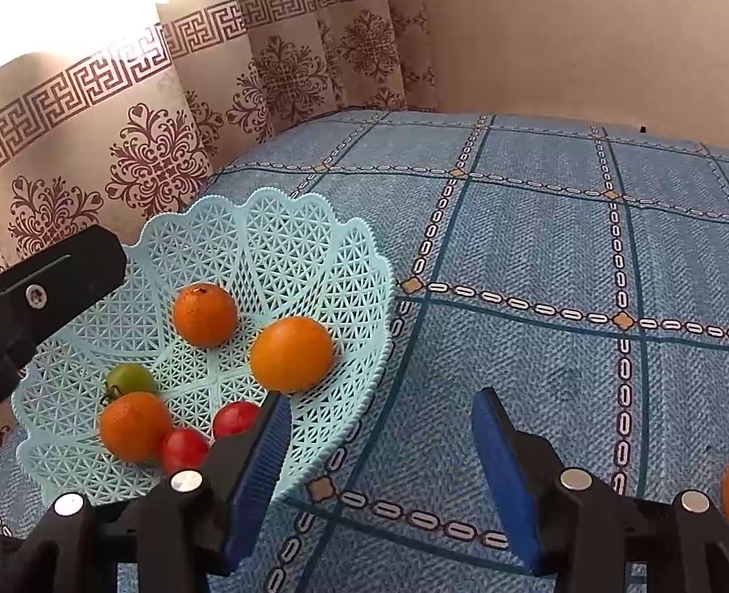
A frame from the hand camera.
Point [464, 575] appears at a camera distance of 13.9 centimetres.
The range from the camera to point [405, 461] is 17.9 centimetres.
Measured point to point, point [620, 506] and point [82, 330] are 28.3 centimetres apart.
The distance between the lens and point [501, 293] is 23.8 centimetres.
In this image, the depth of point [449, 236] is roughly 27.6 centimetres.
Point [620, 506] sits 6.6 centimetres from the camera.
The depth at point [133, 222] is 41.5 centimetres.
From the lens, point [82, 330] is about 22.7 centimetres away.
